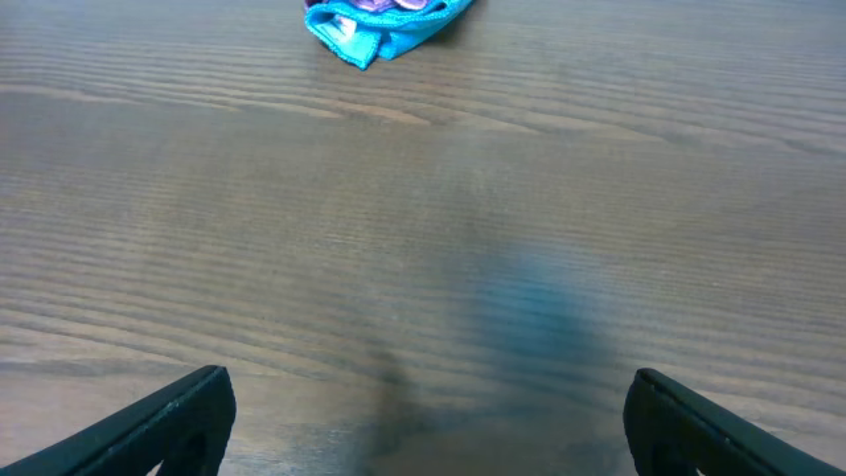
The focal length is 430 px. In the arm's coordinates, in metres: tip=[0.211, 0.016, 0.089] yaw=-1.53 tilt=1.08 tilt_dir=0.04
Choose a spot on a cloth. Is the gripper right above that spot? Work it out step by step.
Cloth: at (362, 35)
Spot straight below the gripper: (422, 463)
Error right in the picture ≈ -0.048 m
Error up in the picture ≈ 0.288 m
Picture right, in the arm's axes = (cos(yaw), sin(yaw)) = (cos(-1.53), sin(-1.53)) = (0.041, -0.999)
Picture up, in the arm's axes = (-sin(yaw), cos(yaw)) = (0.999, 0.041)
Move = error right × picture right + error up × picture up = -0.048 × (0.041, -0.999) + 0.288 × (0.999, 0.041) = (0.286, 0.060) m
Goal = tip + move = (0.211, 0.016) + (0.286, 0.060) = (0.497, 0.076) m
Length of the move = √(0.286² + 0.060²) = 0.292 m
Lined up (within 0.02 m)? 0.292 ≥ 0.02, so no
